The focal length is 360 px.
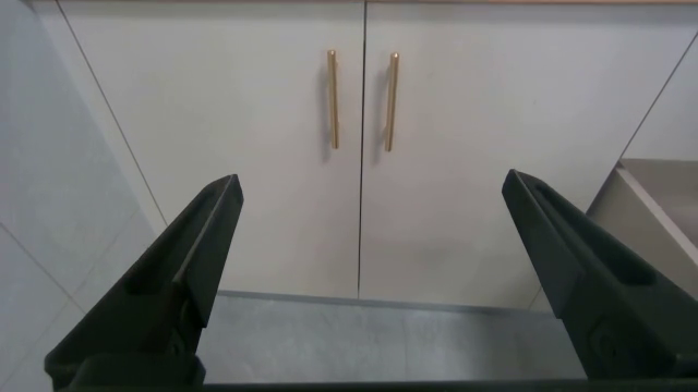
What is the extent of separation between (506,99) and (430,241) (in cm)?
30.8

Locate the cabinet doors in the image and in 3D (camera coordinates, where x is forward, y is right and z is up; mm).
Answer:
[360, 163], at (563, 25, 55)

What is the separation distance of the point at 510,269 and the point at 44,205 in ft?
2.71

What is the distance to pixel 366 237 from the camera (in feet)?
2.26

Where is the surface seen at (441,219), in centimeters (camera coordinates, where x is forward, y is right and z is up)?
(64.0, 17.5, -3.8)

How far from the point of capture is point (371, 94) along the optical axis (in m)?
0.48

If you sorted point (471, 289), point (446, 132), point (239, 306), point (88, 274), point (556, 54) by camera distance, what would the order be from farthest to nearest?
point (239, 306) > point (471, 289) > point (88, 274) > point (446, 132) > point (556, 54)

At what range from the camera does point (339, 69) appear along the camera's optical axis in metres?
0.46

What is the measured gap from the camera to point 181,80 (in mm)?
486

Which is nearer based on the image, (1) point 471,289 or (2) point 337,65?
(2) point 337,65

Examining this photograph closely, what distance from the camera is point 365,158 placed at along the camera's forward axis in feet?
1.81

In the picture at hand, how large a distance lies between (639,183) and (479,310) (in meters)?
0.52

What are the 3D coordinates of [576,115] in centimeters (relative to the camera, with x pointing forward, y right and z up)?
(48.1, 32.0, 11.4)

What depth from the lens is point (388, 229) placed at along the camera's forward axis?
2.187 feet

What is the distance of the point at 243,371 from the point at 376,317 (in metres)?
0.35

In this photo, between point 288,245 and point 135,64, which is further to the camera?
point 288,245

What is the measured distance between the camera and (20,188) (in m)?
0.48

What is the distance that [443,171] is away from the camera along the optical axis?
22.19 inches
